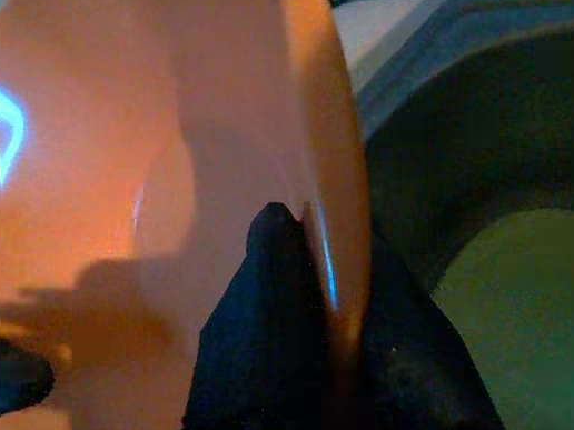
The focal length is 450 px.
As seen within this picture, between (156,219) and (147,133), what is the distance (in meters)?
0.03

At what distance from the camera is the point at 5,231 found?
17.9cm

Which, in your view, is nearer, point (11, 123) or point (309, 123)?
point (309, 123)

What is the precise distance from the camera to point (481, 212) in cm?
37.3

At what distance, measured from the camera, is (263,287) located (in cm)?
6.3

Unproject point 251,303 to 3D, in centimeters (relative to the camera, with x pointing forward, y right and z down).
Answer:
(6.2, -0.5, 1.2)

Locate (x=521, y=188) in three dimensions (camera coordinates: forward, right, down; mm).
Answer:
(362, 191, -22)

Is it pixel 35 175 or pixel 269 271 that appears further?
pixel 35 175

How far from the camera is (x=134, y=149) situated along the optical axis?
17.8 cm

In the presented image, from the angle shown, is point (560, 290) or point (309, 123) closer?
point (309, 123)

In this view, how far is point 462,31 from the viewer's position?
1.057 feet

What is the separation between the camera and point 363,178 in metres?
0.07

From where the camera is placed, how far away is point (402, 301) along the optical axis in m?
0.06

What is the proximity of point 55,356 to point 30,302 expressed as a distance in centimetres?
2.4

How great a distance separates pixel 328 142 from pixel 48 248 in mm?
157

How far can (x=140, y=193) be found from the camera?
0.593ft

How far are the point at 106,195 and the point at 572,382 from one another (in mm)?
294

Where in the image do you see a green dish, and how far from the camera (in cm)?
(553, 336), 30.2 cm
